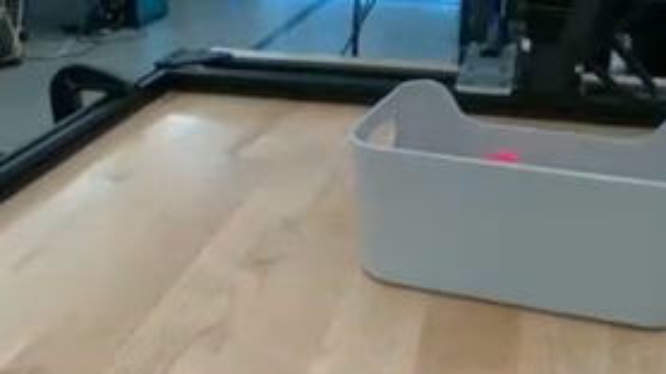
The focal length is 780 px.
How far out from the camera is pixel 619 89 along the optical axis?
0.728 metres

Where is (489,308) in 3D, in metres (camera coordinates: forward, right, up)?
(0.420, 0.086, -0.067)

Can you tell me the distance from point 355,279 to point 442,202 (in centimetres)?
8.0

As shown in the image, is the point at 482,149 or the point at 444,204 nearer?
the point at 444,204

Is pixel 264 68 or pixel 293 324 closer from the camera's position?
pixel 293 324

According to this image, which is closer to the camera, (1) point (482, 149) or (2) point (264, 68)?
(1) point (482, 149)

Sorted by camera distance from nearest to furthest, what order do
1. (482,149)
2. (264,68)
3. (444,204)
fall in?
(444,204), (482,149), (264,68)

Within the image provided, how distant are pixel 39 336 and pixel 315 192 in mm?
233

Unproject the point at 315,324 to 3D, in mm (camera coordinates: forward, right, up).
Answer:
(405, -9, -73)

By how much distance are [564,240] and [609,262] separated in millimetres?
26

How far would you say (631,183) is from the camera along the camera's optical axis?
14.43 inches

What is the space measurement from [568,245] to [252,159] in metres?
0.307

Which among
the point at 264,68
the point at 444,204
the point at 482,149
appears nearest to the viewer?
the point at 444,204

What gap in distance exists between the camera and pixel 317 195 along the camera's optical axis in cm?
56.5

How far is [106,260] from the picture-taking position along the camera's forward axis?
0.475 m

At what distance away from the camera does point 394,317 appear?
1.354ft

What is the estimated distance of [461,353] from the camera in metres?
0.381

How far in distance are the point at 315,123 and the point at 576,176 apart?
0.372 metres

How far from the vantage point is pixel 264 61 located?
32.86 inches

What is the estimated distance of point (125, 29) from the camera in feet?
13.203

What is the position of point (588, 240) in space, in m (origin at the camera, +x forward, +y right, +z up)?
(0.387, 0.129, -0.027)

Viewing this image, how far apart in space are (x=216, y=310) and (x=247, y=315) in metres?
0.018

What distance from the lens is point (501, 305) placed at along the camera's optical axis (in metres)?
0.423
